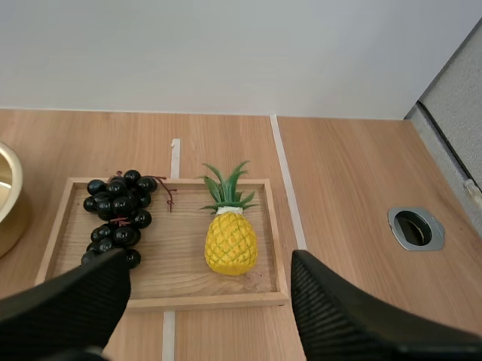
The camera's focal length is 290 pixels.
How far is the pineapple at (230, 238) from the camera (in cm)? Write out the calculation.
True span ≈ 10.7 cm
Edge pixels: (227, 179), (232, 274)
Span in pixels = √((232 - 227)² + (274 - 179)²) = 95 px
Distance from the camera = focal length × true span / span in pixels = 290 × 10.7 / 95 = 32.7 cm
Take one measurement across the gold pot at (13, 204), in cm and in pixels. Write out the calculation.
True span ≈ 10.2 cm
Edge pixels: (15, 154), (15, 244)
Span in pixels = 244 - 154 = 90 px
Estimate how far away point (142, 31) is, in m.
0.367
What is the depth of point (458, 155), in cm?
46.2
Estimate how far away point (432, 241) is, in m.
0.407
